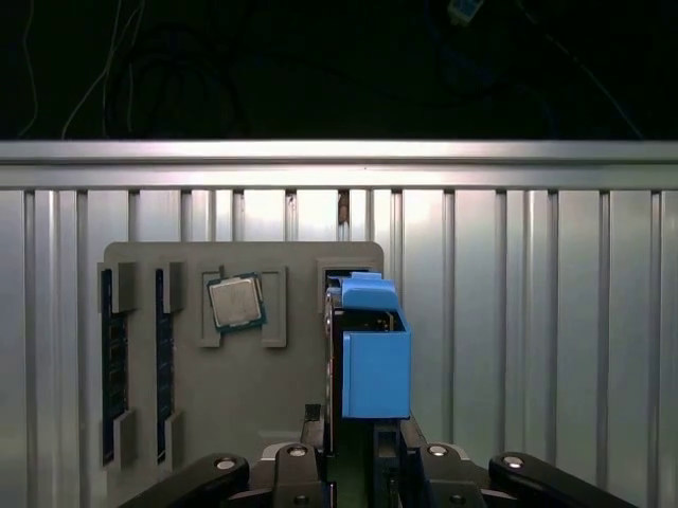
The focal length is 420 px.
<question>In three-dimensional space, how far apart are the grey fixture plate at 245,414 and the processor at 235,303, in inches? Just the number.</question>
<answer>3.4</answer>
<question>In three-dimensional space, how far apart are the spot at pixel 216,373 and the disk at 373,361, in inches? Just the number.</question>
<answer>8.7</answer>
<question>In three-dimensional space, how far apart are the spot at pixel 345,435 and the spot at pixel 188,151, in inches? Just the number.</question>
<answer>10.2</answer>
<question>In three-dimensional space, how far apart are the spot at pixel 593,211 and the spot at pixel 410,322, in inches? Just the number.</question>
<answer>6.4</answer>
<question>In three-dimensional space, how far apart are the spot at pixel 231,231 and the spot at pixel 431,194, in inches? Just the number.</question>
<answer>6.1</answer>
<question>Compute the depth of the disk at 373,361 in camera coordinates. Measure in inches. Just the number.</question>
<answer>4.8</answer>
